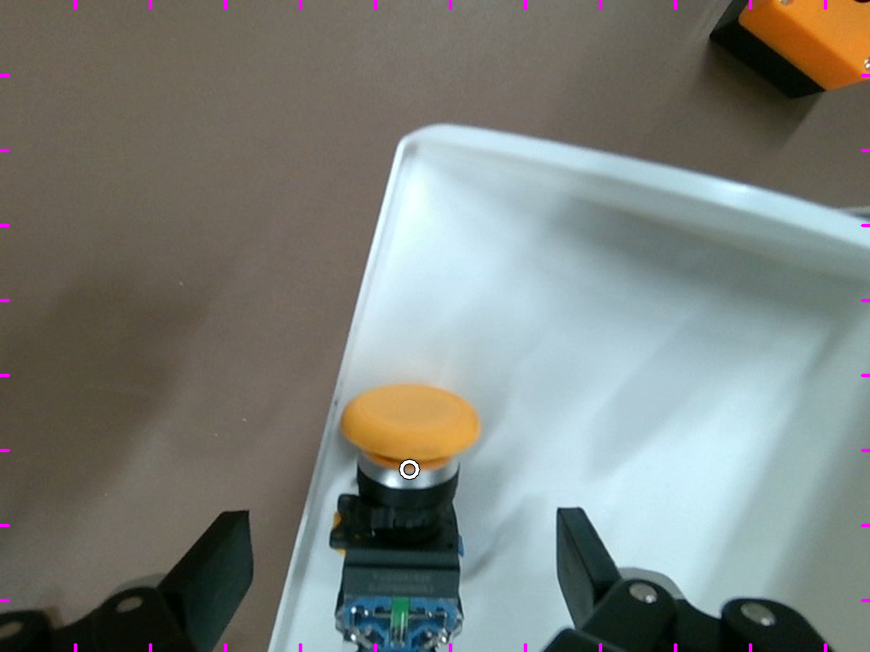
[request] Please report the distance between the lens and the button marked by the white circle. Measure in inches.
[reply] 8.2 inches
